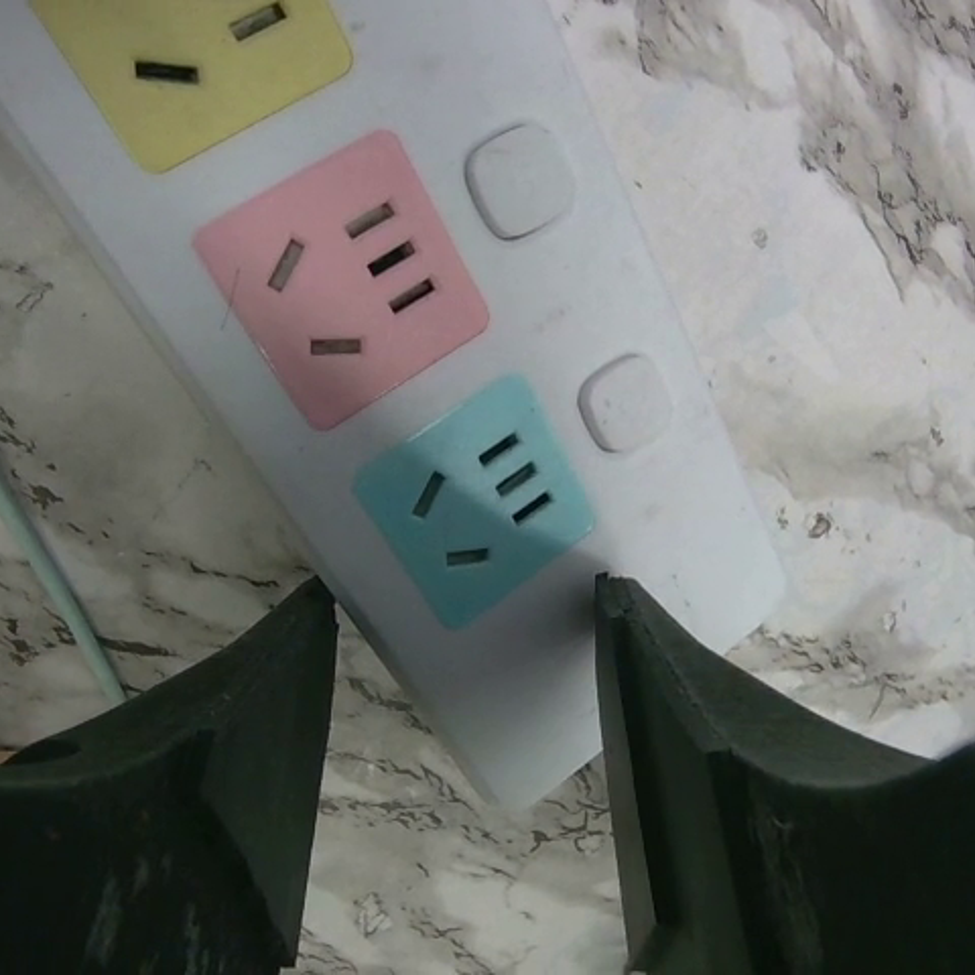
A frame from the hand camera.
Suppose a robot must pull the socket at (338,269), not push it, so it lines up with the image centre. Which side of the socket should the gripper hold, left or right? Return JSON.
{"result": "right"}

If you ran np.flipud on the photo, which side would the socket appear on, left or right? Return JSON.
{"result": "left"}

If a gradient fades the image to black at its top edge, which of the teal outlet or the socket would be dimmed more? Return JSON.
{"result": "the socket"}

